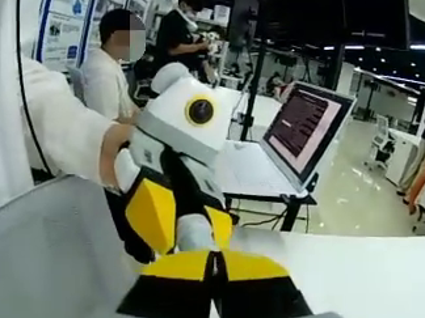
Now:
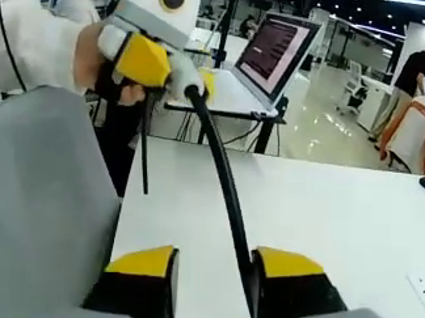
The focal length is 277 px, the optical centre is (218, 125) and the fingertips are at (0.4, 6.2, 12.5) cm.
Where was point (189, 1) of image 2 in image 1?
[218, 112]
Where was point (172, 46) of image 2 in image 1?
[198, 161]
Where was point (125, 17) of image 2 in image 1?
[147, 131]
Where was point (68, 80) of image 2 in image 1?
[95, 176]
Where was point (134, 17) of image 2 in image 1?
[157, 132]
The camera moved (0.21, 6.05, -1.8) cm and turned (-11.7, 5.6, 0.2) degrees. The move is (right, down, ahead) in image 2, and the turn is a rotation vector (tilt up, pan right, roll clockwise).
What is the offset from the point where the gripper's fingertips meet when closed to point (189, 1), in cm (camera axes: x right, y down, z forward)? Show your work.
Match in image 1: (218, 112)
Lens distortion: too large to triangulate
Depth by eye: about 24.9 cm
Right of the camera: about -2.8 cm
Down from the camera: about -12.1 cm
Offset = (right, down, depth) - fingertips = (-2.8, -12.1, 24.9) - (0.4, 6.2, 12.5) = (-3.2, -18.3, 12.4) cm
Would closing now pinch that exact spot? no
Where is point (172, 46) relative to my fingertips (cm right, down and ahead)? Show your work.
Match in image 1: (198, 161)
Lens distortion: too large to triangulate
Depth by eye: about 26.1 cm
Right of the camera: about -4.5 cm
Down from the camera: about -7.8 cm
Offset = (right, down, depth) - fingertips = (-4.5, -7.8, 26.1) - (0.4, 6.2, 12.5) = (-4.9, -14.0, 13.6) cm
Would closing now pinch that exact spot? no
